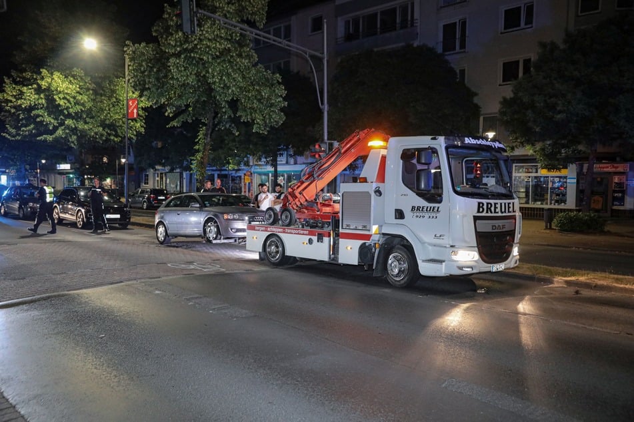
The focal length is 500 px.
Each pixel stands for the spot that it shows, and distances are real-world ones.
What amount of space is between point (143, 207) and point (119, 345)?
33406 millimetres

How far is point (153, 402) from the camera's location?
4.27 metres

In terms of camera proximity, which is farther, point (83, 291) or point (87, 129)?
point (87, 129)

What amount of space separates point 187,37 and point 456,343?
52.8 feet

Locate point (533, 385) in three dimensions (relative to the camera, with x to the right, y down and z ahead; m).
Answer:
(2.01, 1.63, 4.62)

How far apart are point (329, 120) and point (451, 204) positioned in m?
17.3

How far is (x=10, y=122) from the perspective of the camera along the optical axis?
97.7ft

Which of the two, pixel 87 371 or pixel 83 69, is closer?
pixel 87 371

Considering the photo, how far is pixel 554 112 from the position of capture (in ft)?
58.3

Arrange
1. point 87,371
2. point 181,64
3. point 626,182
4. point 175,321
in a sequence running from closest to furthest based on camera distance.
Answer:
point 87,371
point 175,321
point 181,64
point 626,182

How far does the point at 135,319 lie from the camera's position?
6801 mm

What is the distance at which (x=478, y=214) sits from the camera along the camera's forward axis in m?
8.31

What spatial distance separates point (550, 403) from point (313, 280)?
6.00m

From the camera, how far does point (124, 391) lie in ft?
14.7

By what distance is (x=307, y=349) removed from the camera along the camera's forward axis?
18.4 ft

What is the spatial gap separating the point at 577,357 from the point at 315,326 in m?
3.08

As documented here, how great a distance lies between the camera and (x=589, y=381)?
4.73 metres

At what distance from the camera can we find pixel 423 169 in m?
8.60

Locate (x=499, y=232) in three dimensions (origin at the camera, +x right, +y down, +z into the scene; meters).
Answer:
(3.15, 0.38, 8.62)

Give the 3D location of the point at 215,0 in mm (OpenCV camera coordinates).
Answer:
(-3834, -7907, 18719)

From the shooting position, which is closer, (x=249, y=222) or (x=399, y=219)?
(x=399, y=219)

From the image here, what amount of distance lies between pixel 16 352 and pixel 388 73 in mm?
20502

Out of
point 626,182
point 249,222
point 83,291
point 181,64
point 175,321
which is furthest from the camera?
point 626,182
